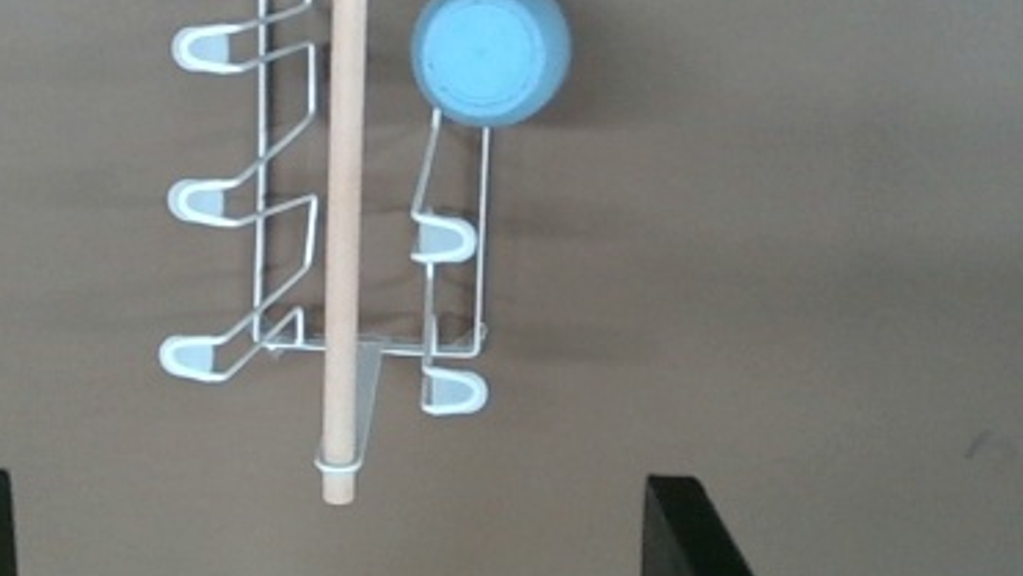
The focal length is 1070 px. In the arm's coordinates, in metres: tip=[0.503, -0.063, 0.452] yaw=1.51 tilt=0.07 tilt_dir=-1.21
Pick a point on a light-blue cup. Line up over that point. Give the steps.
Light-blue cup: pixel (492, 34)
Going straight down, the gripper lands at: (429, 152)
Error right in the image ≈ 0.033 m
Error up in the image ≈ 0.069 m
Image right, in the arm's axes = (cos(yaw), sin(yaw)) = (cos(1.51), sin(1.51)) = (0.061, 0.998)
Image up, in the arm's axes = (-sin(yaw), cos(yaw)) = (-0.998, 0.061)
Move = error right × image right + error up × image up = 0.033 × (0.061, 0.998) + 0.069 × (-0.998, 0.061) = (-0.067, 0.037) m
Target = tip + move = (0.503, -0.063) + (-0.067, 0.037) = (0.436, -0.026) m
Distance to move = √((-0.067)² + 0.037²) = 0.077 m
Lined up to begin with (within 0.02 m)? 0.077 ≥ 0.02, so no
